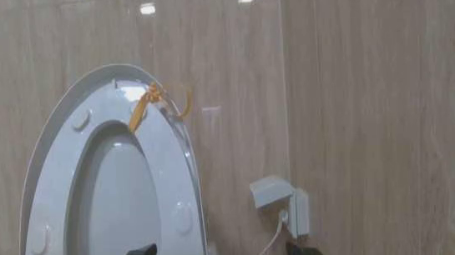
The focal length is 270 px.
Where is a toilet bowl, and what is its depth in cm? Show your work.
Position in the image: (110, 190)
Opposite edges: (21, 218), (201, 209)
Span in the image = √((201 − 21)² + (218 − 209)²) = 180 px
True span ≈ 36.4 cm
Depth = focal length × true span ÷ span in the image = 270 × 36.4 ÷ 180 = 54.6 cm
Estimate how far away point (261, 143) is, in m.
0.881
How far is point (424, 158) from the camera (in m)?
0.348
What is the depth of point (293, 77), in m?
0.791
